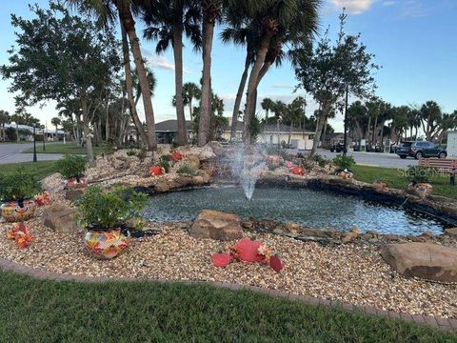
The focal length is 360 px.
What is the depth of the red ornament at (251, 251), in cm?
422.5
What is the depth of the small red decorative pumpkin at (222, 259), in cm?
414.1
